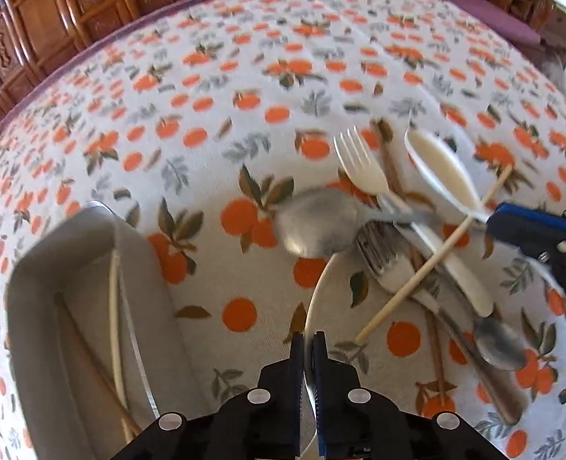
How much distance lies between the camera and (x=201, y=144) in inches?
8.77

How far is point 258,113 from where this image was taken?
0.230m

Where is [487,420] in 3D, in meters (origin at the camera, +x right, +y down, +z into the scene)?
(0.125, 0.114, 0.111)

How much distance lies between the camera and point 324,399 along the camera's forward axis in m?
0.074

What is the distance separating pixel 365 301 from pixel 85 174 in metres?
0.281

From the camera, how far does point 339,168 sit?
0.644 feet

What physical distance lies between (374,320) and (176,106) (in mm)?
260

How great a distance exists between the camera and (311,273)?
0.546 feet

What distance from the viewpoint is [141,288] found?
0.446 ft

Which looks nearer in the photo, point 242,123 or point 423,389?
point 423,389

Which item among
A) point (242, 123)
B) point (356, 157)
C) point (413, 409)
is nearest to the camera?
point (413, 409)

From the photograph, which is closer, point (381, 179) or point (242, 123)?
point (381, 179)

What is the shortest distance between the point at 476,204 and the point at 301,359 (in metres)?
0.134

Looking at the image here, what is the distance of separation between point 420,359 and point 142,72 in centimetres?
42.7

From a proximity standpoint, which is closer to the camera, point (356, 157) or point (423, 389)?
point (423, 389)

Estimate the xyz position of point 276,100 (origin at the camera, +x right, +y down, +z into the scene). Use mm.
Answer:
(-8, -116, 236)

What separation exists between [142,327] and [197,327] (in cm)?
4.7

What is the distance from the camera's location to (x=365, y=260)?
6.46 inches

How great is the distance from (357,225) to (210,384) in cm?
12.7

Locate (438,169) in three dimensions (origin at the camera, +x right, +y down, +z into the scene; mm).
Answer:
(89, -38, 146)

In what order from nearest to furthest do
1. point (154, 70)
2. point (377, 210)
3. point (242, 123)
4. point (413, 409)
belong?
point (413, 409) → point (377, 210) → point (242, 123) → point (154, 70)

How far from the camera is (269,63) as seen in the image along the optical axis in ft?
0.875

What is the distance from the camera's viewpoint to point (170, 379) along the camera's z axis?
11.7cm
